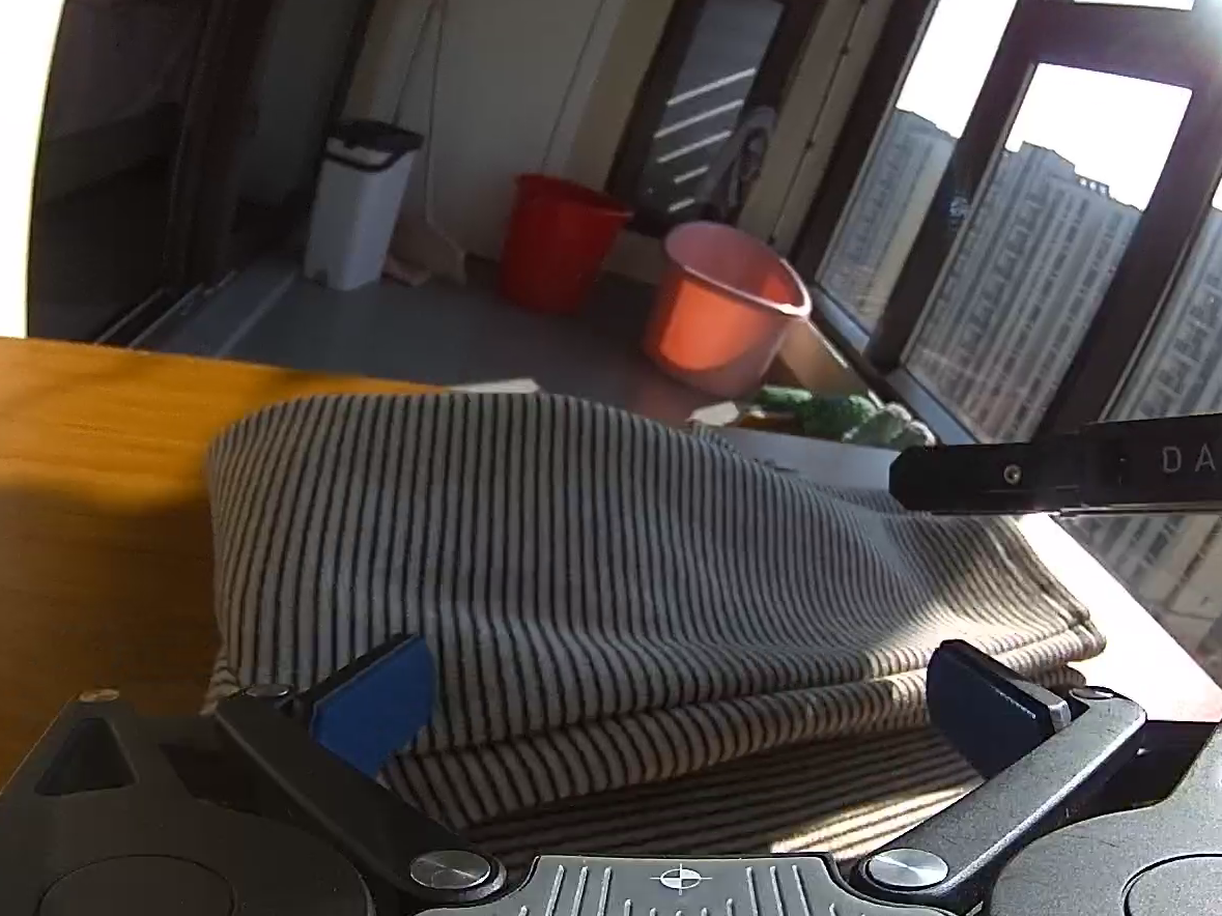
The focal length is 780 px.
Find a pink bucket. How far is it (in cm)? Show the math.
Position in the image: (729, 303)
Edge pixels: (664, 273), (778, 350)
Apparent size = √((778 - 664)² + (350 - 273)²) = 138 px
True size ≈ 36.2 cm
Distance = focal length × true size / apparent size = 780 × 36.2 / 138 = 204.6 cm
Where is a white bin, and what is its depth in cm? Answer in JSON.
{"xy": [361, 180], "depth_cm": 172.8}
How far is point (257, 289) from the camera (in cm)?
172.9
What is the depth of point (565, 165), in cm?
224.4
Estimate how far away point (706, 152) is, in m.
2.319
